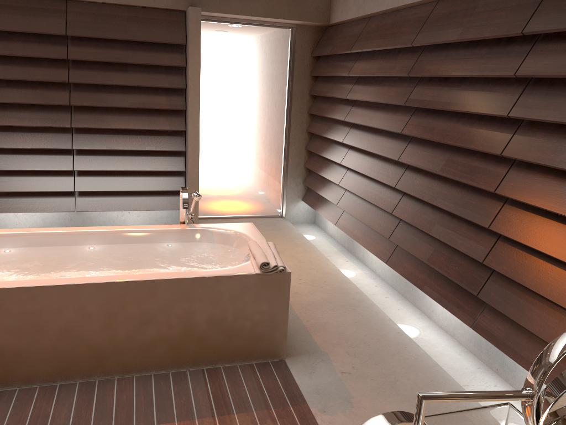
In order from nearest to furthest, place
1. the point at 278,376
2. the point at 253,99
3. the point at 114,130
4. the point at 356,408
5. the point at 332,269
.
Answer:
the point at 356,408 < the point at 278,376 < the point at 332,269 < the point at 114,130 < the point at 253,99

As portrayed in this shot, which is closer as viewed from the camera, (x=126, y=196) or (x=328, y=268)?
(x=328, y=268)

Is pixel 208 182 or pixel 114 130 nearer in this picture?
pixel 114 130

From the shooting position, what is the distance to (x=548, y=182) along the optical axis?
222 centimetres

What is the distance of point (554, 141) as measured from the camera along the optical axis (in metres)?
2.18

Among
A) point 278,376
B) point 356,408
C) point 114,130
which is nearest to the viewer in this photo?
point 356,408

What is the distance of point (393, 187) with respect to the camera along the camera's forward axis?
3.62m

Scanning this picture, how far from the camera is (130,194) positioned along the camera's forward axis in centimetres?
461

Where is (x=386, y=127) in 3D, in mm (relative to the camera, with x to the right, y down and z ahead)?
(745, -617, 3544)

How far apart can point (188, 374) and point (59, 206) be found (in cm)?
264

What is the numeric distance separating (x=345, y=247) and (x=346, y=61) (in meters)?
1.71

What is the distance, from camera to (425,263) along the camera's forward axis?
3072 millimetres

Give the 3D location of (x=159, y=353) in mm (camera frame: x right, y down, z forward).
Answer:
(-610, 697, 2419)

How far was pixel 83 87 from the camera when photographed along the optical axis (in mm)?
4266

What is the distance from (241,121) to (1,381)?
3.37 m

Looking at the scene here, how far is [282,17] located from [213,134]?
4.25ft

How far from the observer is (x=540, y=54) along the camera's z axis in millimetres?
2238

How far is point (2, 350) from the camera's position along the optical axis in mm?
2200

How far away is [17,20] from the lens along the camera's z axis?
13.0 ft

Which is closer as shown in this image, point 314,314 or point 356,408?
point 356,408

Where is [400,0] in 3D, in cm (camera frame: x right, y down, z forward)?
(83, -149, 346)

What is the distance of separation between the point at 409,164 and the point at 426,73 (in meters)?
0.58

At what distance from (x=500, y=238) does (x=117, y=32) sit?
3454 mm
